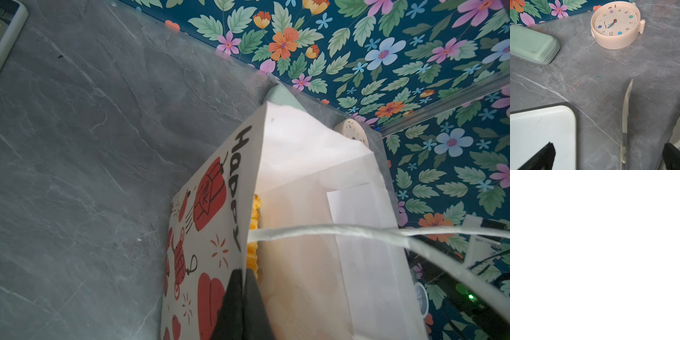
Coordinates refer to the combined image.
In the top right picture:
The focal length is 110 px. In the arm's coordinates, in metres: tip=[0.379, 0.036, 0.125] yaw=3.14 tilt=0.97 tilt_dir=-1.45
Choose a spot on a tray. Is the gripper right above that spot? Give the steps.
Tray: pixel (511, 140)
Spot straight below the gripper: (618, 149)
Gap right in the image ≈ -0.215 m
Gap up in the image ≈ 0.016 m
Image right, in the arm's axes = (cos(yaw), sin(yaw)) = (cos(3.14), sin(3.14)) = (-1.000, 0.002)
Image up, in the arm's axes = (-sin(yaw), cos(yaw)) = (-0.002, -1.000)
Move = gap right · image right + gap up · image up = -0.215 · (-1.000, 0.002) + 0.016 · (-0.002, -1.000) = (0.215, -0.016) m
Goal = tip + move = (0.379, 0.036) + (0.215, -0.016) = (0.594, 0.020) m
Length of the move = √(0.215² + (-0.016)²) = 0.216 m
Lined up (within 0.02 m)? 0.216 ≥ 0.02, so no
